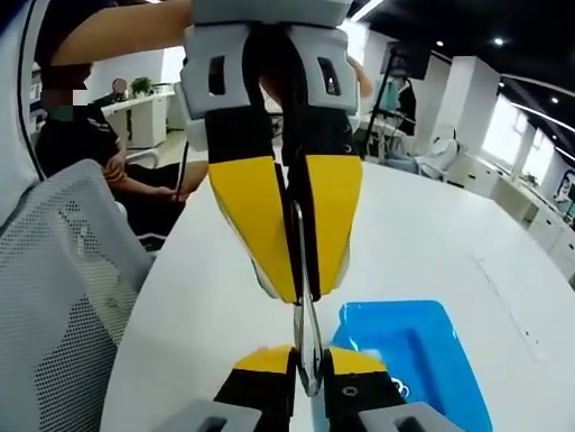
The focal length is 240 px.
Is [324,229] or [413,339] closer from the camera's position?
[324,229]

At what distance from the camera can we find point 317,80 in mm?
88

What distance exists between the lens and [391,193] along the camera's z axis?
0.578 meters

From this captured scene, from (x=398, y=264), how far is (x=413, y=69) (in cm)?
180.6

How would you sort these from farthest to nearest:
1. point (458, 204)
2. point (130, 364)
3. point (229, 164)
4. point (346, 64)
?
point (458, 204), point (130, 364), point (346, 64), point (229, 164)

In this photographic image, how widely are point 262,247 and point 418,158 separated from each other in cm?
229.4

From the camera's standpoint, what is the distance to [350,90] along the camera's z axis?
0.089 metres

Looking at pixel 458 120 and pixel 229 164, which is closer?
pixel 229 164

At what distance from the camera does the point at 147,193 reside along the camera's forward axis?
76.2 cm

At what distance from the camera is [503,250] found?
0.437 metres

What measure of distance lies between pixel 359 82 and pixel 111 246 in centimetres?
29.1

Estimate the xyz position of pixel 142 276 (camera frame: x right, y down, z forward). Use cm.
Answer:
(-19.1, 7.2, 26.0)

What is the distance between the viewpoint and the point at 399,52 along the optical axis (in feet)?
4.712

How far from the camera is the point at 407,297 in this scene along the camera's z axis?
27.8cm

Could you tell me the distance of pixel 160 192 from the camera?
0.782 meters

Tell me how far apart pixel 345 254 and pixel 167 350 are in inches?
8.13

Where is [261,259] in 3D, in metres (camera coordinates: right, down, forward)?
(-0.008, 0.013, 0.070)

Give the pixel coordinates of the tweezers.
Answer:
[307, 324]
